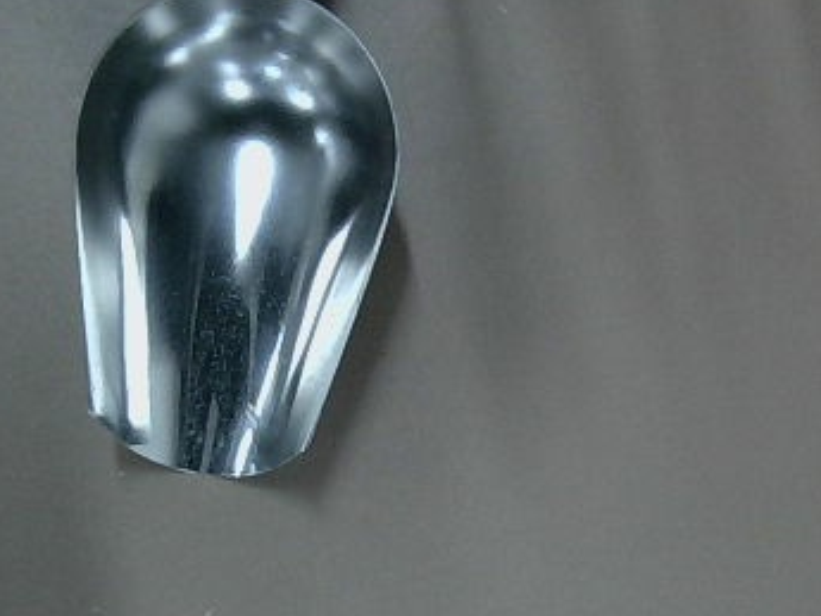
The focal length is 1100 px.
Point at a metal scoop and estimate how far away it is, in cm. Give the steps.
Position in the image: (236, 139)
Edges: (77, 186), (393, 186)
Apparent size = 393 - 77 = 316 px
Real size ≈ 9.9 cm
Depth = focal length · real size / apparent size = 1100 · 9.9 / 316 = 34.5 cm
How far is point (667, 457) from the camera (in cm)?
38.0
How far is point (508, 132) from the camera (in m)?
0.381
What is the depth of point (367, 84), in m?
0.343
